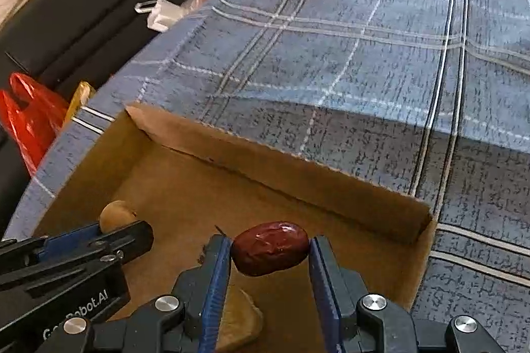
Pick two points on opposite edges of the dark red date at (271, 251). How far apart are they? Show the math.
Real size ≈ 1.9 cm
Edge pixels: (263, 223), (277, 271)
Apparent size = √((277 − 263)² + (271 − 223)²) = 50 px
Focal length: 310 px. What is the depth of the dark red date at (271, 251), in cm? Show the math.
Distance = focal length × real size / apparent size = 310 × 1.9 / 50 = 11.8 cm
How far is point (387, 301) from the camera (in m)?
0.08
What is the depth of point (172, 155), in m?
0.21
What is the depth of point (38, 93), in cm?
71.9
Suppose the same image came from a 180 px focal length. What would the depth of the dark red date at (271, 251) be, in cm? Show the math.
Distance = focal length × real size / apparent size = 180 × 1.9 / 50 = 6.8 cm
